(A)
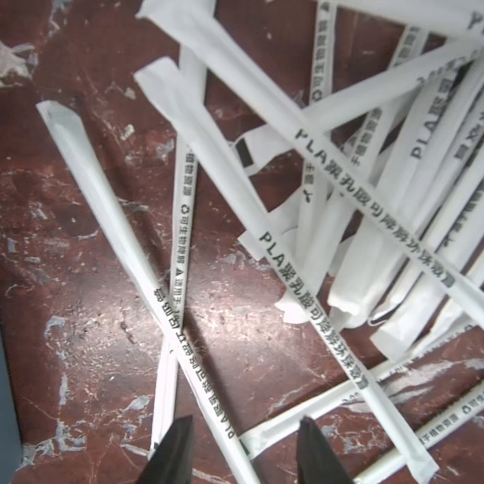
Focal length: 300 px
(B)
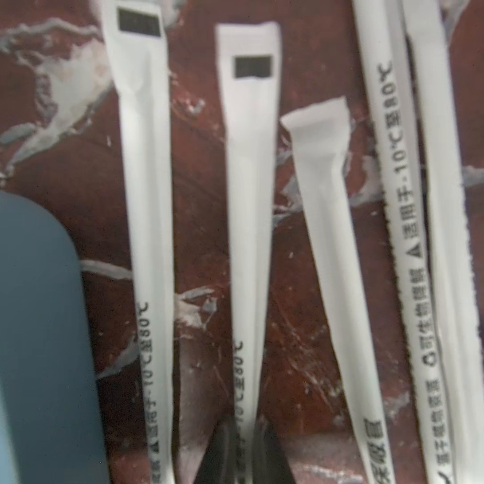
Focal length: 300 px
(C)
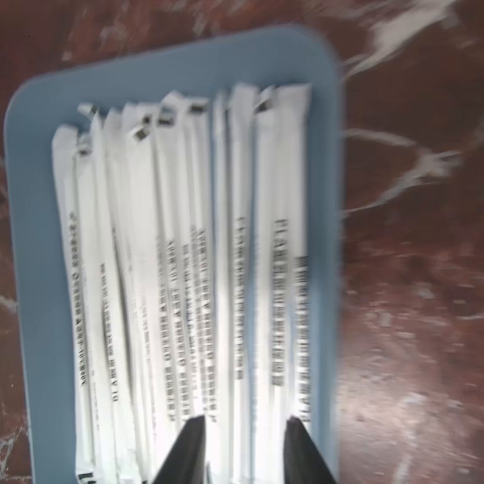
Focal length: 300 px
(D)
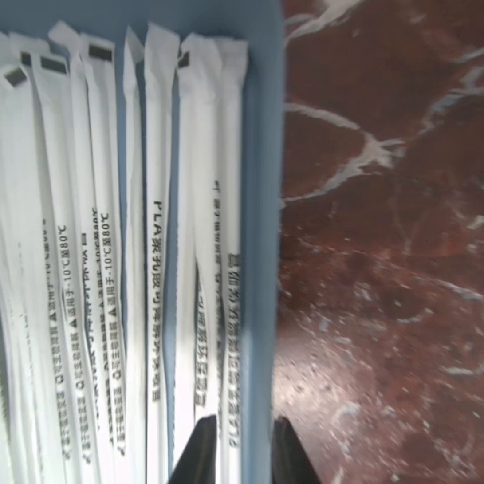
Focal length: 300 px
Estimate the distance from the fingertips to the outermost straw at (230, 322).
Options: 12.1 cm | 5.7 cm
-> 5.7 cm
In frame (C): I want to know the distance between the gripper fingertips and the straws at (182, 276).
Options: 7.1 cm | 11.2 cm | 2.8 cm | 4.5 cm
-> 11.2 cm
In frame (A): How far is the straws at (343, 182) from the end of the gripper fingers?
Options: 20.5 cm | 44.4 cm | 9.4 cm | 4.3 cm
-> 9.4 cm
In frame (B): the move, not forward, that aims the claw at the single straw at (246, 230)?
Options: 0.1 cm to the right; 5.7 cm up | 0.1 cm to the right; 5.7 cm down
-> 0.1 cm to the right; 5.7 cm up
